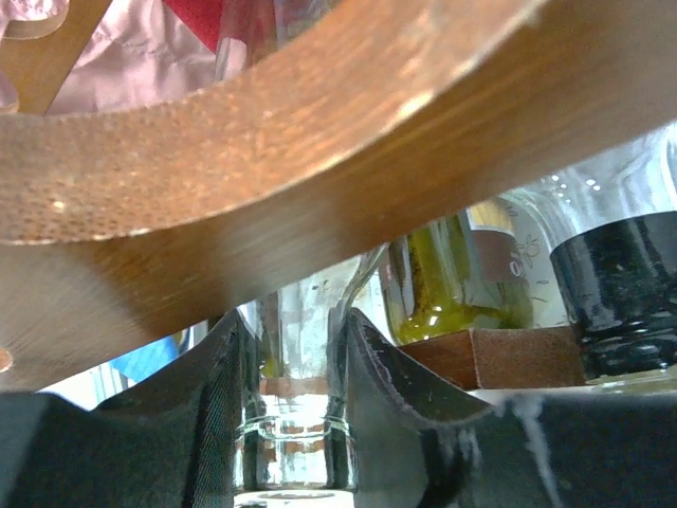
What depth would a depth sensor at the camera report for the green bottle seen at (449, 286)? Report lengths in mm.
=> 229 mm
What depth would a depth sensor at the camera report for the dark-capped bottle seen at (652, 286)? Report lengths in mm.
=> 91 mm
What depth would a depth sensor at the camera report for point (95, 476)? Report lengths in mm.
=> 44 mm
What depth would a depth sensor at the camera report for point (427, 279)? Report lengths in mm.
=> 234 mm
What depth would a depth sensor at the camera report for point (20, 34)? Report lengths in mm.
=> 240 mm
